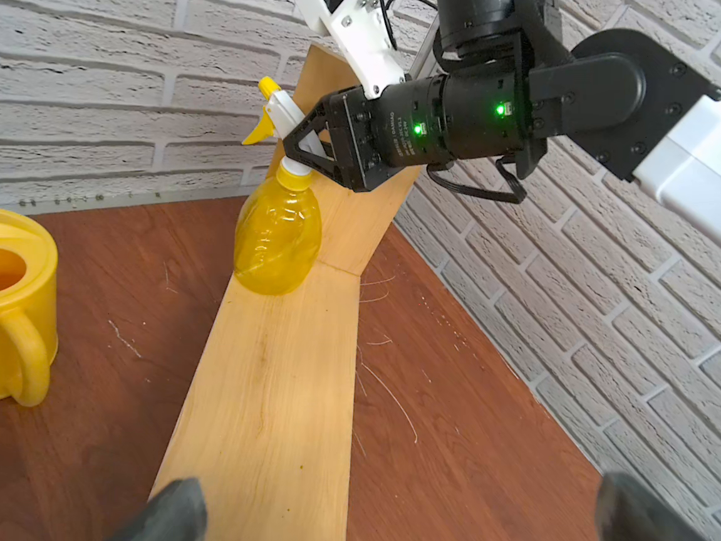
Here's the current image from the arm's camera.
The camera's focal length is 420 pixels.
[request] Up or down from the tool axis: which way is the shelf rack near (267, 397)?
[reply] It's down.
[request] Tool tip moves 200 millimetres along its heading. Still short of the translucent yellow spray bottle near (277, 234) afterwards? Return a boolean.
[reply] True
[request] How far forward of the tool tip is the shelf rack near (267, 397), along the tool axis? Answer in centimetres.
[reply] Still 22.6 centimetres.
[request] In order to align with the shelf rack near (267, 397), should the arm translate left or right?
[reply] Hmm, left.
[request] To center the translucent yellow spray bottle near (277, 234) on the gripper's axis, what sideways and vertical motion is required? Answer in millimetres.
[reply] Go 125 millimetres left and 88 millimetres down.
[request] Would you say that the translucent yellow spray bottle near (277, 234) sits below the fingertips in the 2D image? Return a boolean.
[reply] False.
